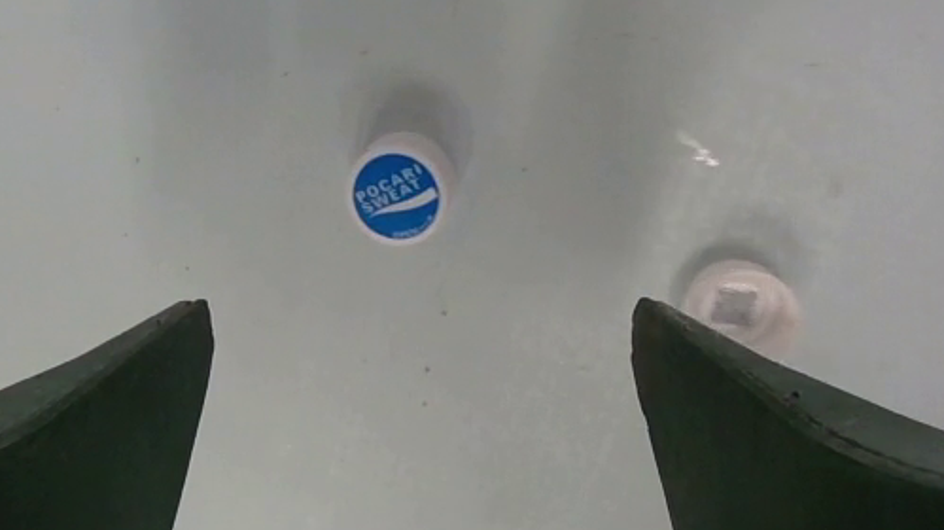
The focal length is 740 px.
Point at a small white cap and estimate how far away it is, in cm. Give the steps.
Position in the image: (405, 178)
Opposite edges: (382, 243), (418, 135)
Apparent span = sqrt((418 - 382)^2 + (243 - 135)^2) = 114 px
True span ≈ 3.2 cm
Distance from the camera = focal length * true span / apparent span = 740 * 3.2 / 114 = 20.8 cm
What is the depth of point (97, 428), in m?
0.098
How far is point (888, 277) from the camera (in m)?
0.203
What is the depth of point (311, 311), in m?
0.237
